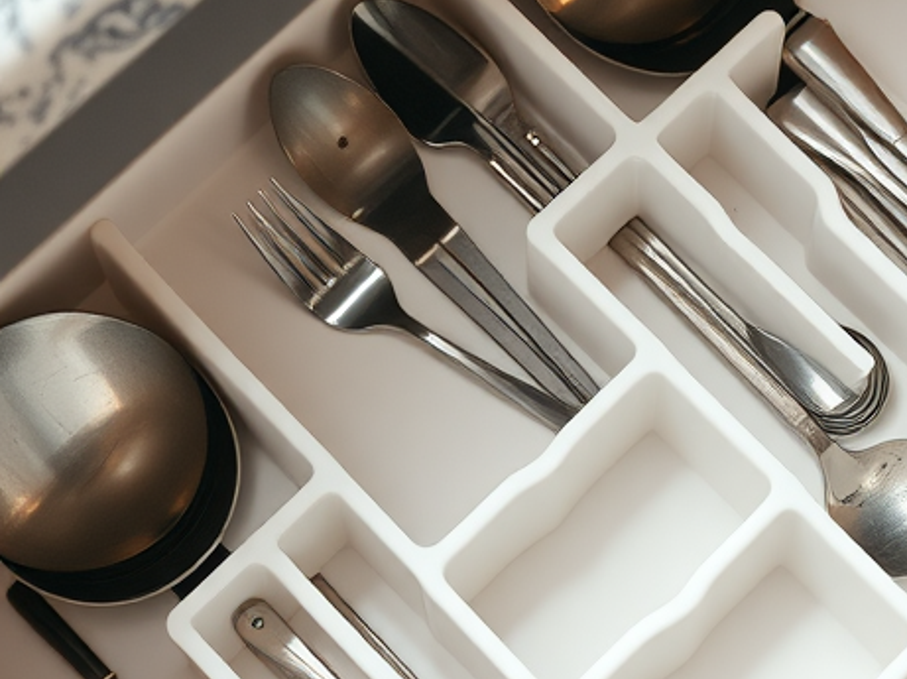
Question: Tell me how far it is between pixel (280,209) and the spoon bowl at (898,502).
A. 11 in
B. 33 in
C. 23 in
D. 16 in
Answer: A

Question: How far into the scene is the metal fork at (366,296), counting from the camera?
A. 77 in
B. 46 in
Answer: B

Question: distance from camera to the spoon bowl at (898,502)?
A. 45 in
B. 92 in
Answer: A

Question: Checking: how far is pixel (280,209) from my camera right now?
A. 83 in
B. 47 in
Answer: B

Question: How far is the metal fork at (366,296) from pixel (239,189)?
A. 5 in
B. 8 in
C. 2 in
D. 3 in
Answer: D

